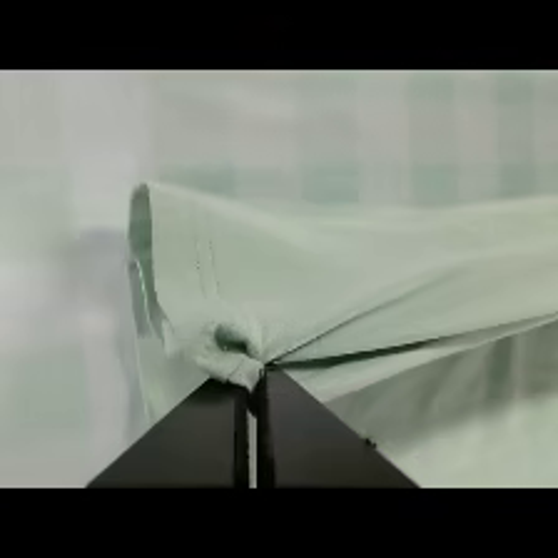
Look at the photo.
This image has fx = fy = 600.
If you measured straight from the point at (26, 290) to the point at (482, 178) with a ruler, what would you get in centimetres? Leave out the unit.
27.3
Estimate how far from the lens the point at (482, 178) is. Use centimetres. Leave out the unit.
36.7
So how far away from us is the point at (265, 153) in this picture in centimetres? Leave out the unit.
28.8
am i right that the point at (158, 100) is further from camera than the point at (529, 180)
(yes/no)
no
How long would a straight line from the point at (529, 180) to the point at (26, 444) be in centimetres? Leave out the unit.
33.6
